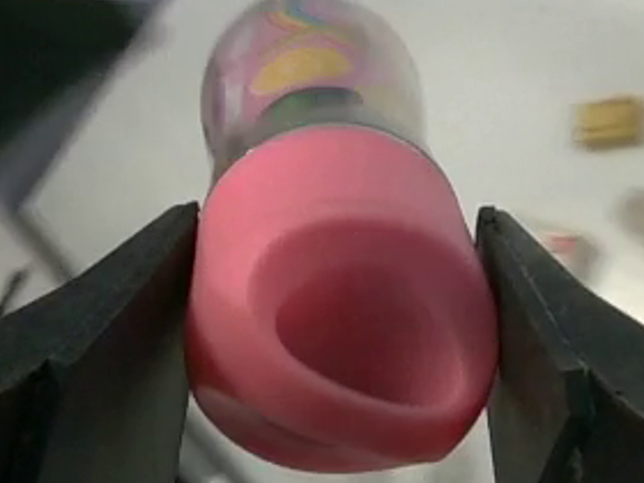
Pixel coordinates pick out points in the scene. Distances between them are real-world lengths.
> Distance between pixel (26, 19) and pixel (394, 454) please
A rough figure will do. Tell me briefly.
They're about 7 in apart.
> distance camera pixel (546, 270)
A rough figure will do. Tell me briefly.
Maybe 5 in.
> How far away does pixel (477, 435) sit from the point where this was shot? A rough figure will do. Tell me briefly.
17 in from the camera.
> Answer this for the image: pixel (26, 19) closer to the camera than pixel (51, 164)? (yes/no)
Yes.
> Please tell me whether pixel (435, 42) or pixel (624, 382) is farther from the camera. Tell me briefly.
My answer is pixel (435, 42).
> Give me the range from the camera to pixel (394, 454). A rough figure will do. Tell me briefly.
Pixel (394, 454) sits about 5 in away.
> Based on this photo, what's the distance between pixel (51, 164) and pixel (546, 270)? A rough figure will do. Tell me briefly.
Looks like 27 in.
